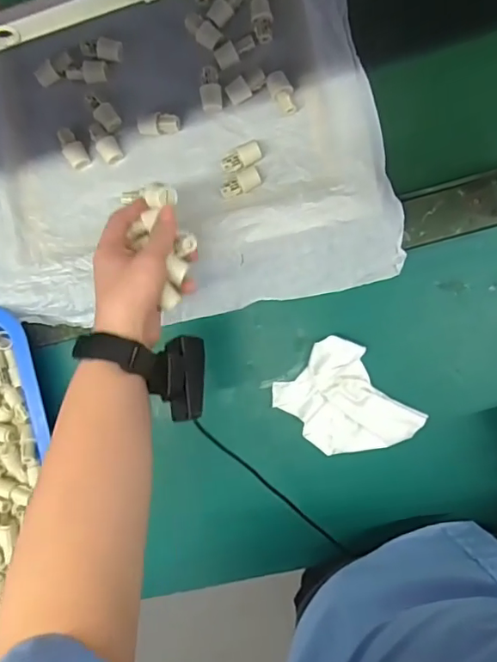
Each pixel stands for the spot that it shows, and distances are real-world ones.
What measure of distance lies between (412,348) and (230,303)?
19.8 cm

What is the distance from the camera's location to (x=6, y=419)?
573mm

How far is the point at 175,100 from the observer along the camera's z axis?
0.565 meters

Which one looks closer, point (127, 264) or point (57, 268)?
point (127, 264)

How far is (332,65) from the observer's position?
0.530 metres

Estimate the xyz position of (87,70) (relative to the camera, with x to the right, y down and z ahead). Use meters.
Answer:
(-0.176, -0.285, 0.566)

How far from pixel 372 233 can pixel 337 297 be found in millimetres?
74

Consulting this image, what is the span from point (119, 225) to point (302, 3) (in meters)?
0.314

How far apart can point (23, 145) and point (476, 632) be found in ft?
2.021

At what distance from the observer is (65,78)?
1.896 ft

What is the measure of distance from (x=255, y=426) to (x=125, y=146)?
0.340m

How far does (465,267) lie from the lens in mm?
532

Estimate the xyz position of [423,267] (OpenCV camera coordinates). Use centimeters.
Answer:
(18.1, -6.5, 53.5)

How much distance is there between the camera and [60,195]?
58.1 cm

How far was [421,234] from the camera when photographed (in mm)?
538

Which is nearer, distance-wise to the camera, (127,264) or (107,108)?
(127,264)

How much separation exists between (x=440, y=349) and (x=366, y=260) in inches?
4.75

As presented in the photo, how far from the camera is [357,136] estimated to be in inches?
20.79

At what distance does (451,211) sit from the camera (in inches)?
21.08

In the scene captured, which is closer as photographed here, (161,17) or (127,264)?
(127,264)

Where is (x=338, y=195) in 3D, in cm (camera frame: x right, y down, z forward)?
(9.0, -13.6, 52.0)
